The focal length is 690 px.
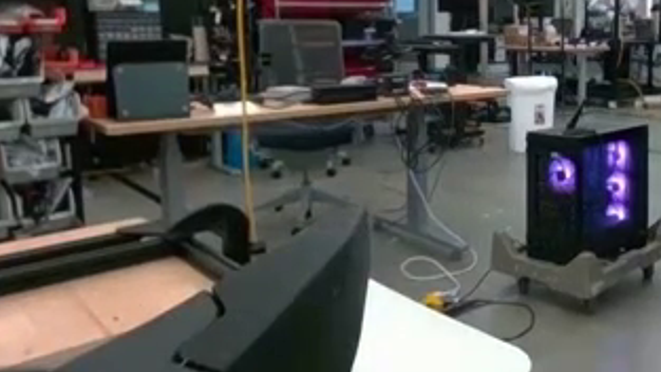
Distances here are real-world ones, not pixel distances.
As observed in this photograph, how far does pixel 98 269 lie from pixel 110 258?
0.61 inches

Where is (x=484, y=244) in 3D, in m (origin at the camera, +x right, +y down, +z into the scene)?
(0.675, 0.253, 2.957)

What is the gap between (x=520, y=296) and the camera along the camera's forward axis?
245.2 centimetres

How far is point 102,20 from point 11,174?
5.869 feet

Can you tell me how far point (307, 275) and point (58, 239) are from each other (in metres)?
0.815

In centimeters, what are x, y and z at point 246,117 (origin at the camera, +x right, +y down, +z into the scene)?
(-24.4, -21.1, 213.5)

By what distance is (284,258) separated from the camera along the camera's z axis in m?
0.085

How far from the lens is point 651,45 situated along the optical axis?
14.807ft

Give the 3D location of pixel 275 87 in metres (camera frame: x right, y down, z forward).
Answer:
(-0.199, -0.379, 2.670)

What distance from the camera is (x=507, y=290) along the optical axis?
8.179 feet

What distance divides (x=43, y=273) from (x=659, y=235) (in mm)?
2278

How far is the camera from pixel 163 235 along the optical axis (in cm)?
82.0

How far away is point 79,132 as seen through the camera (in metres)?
1.943

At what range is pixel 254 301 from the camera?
0.075 meters

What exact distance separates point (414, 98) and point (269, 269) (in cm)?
258.8

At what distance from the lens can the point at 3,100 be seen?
5.977 ft

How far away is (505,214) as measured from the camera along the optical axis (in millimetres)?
3316

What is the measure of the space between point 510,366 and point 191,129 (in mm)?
1774
